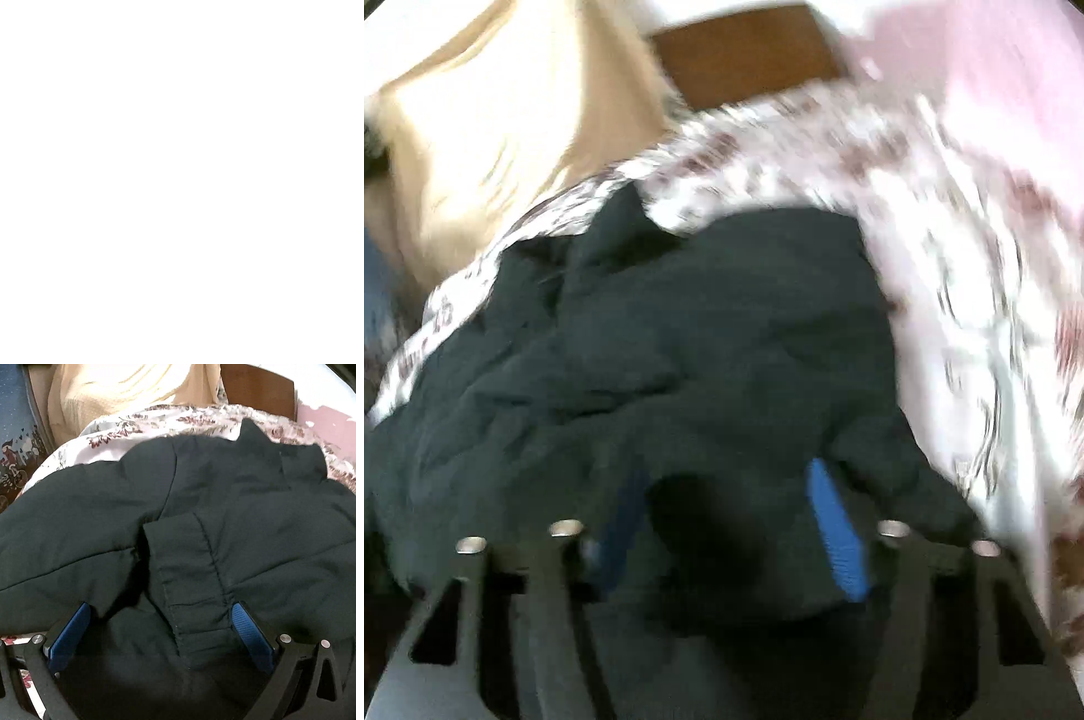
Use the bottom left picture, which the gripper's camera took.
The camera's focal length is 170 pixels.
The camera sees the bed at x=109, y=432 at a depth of 31.7 cm.
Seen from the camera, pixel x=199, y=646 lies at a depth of 8.9 cm.
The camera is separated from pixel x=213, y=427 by 36.8 cm.
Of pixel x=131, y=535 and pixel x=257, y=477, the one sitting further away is pixel x=257, y=477.
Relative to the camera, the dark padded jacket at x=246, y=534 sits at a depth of 12.8 cm.
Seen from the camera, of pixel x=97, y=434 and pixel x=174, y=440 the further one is pixel x=97, y=434.
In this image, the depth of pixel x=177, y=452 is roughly 20.8 cm.
